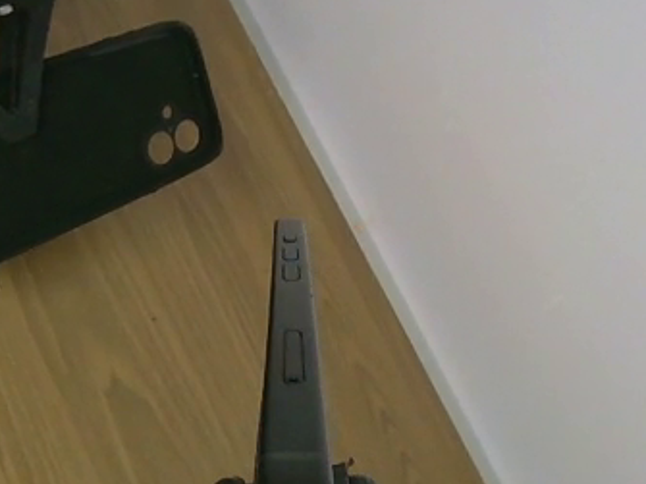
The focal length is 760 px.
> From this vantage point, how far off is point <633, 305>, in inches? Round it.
18 in
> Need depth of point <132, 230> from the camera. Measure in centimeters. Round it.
43 cm
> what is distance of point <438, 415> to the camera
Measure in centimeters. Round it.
53 cm
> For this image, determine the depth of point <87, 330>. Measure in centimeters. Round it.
39 cm
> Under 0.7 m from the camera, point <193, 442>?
Yes
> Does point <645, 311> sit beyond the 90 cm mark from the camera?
No
